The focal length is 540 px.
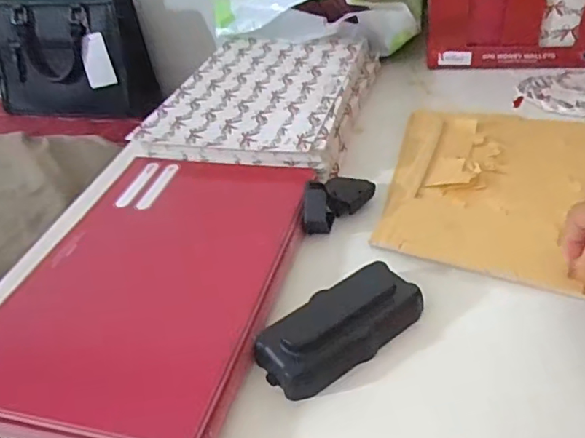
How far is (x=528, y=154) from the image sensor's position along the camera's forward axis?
46.6cm

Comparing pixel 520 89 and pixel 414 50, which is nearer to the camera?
pixel 520 89

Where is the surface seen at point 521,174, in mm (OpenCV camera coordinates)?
(193, -37, 448)

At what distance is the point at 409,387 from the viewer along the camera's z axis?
1.031 ft

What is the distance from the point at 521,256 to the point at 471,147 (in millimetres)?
141

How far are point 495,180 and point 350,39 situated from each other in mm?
290

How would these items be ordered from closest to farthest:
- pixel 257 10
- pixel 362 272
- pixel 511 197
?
pixel 362 272
pixel 511 197
pixel 257 10

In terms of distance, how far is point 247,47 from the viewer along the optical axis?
65.9 centimetres

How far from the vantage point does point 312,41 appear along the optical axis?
0.653 m

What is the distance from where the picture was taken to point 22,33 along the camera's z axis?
0.938m

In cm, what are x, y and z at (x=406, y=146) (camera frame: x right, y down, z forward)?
(10.7, -6.8, 50.3)

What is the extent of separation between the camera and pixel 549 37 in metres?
0.595

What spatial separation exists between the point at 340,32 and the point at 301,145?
259 millimetres

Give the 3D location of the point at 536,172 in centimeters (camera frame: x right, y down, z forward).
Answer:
(20.5, -3.9, 44.8)

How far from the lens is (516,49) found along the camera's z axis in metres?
0.609

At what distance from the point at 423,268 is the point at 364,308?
0.071 metres

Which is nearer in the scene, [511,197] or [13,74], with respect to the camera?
[511,197]

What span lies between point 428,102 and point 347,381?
358 mm

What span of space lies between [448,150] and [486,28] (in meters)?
0.209

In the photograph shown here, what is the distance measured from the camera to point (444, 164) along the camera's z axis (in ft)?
1.534

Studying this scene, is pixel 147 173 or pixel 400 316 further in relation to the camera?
pixel 147 173

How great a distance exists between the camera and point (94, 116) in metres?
0.961

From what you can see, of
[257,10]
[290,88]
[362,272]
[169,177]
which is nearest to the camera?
[362,272]
